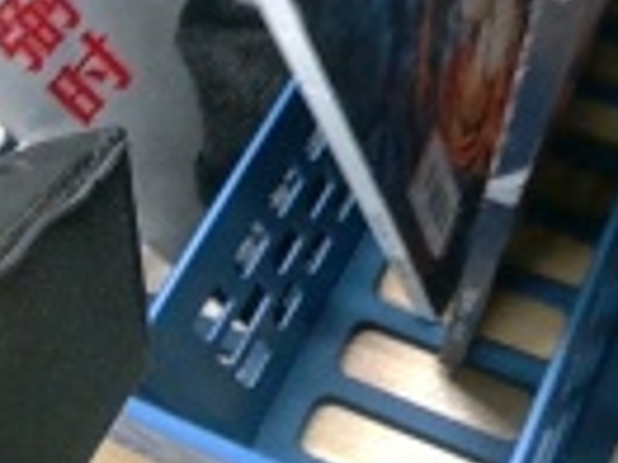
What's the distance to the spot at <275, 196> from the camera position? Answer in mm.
~264 millimetres

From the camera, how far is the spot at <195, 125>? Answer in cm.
~26.6 centimetres

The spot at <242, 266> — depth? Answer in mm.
~260 millimetres

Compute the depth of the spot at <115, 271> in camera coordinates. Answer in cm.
~9.2 centimetres

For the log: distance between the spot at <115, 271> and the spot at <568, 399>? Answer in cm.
~16.8 centimetres

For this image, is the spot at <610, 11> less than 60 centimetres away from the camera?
yes

